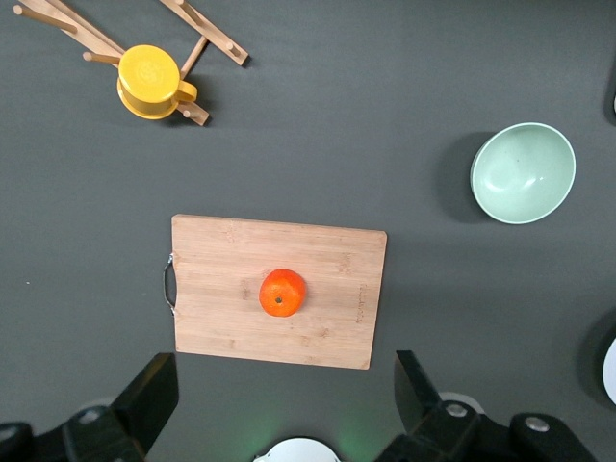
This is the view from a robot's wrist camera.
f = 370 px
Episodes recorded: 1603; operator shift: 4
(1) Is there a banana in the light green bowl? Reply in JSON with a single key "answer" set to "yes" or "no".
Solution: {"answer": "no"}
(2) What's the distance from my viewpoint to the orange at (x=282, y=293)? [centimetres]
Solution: 53.4
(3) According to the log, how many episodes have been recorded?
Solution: The log says 1603 episodes have been recorded.
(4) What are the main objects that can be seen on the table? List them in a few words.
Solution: Cutting board, orange fruit, yellow mug, wooden rack, green bowl
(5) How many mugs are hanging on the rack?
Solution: There is one mug on the rack.
